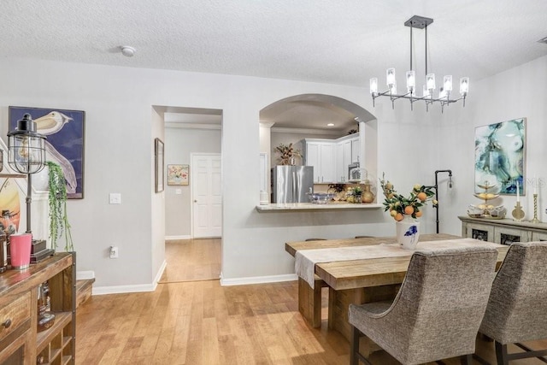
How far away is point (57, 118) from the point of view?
3.09 meters

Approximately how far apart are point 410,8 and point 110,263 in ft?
12.5

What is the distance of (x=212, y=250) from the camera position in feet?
17.3

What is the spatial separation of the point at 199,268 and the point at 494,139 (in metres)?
4.23

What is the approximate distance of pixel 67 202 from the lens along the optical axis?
3146 millimetres

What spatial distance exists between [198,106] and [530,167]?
3.82 meters

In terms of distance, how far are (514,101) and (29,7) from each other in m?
4.78

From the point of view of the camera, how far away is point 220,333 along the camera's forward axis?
94.3 inches

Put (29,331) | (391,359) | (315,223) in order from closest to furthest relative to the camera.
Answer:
(29,331) < (391,359) < (315,223)

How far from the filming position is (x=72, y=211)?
315 centimetres

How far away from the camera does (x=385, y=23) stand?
238 cm

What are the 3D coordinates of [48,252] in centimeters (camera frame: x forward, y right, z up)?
(156, -123, -38)

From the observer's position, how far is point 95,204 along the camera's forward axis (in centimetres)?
321

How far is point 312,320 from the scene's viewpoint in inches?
98.4

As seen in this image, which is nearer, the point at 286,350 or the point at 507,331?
the point at 507,331

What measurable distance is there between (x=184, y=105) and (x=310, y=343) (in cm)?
282

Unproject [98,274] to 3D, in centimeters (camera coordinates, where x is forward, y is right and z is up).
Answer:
(322, -197, -104)

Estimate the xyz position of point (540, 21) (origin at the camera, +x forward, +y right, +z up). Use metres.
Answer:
(2.37, 2.21, 1.33)

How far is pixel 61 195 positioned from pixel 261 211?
6.87ft

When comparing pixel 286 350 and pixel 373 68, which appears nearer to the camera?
pixel 286 350

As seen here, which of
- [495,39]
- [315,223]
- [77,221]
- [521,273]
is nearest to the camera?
[521,273]

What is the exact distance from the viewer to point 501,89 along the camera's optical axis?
11.4 ft
